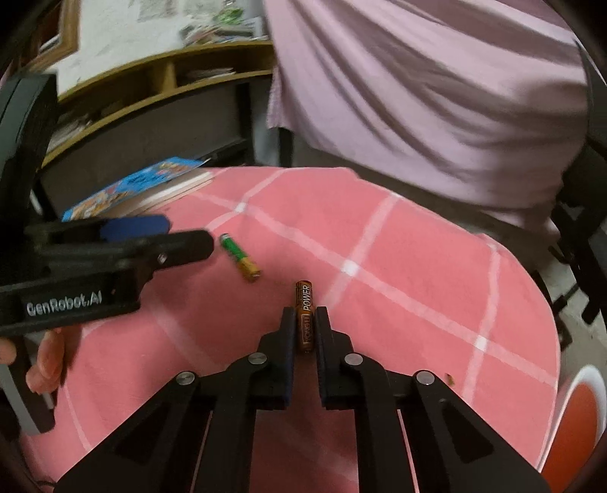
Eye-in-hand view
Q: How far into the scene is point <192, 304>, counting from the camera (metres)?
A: 0.127 m
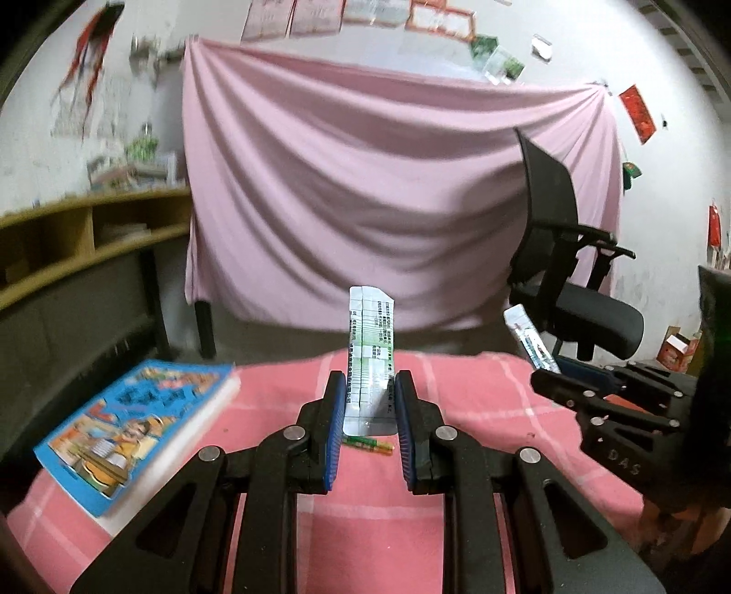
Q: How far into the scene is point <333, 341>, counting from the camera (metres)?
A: 1.099 m
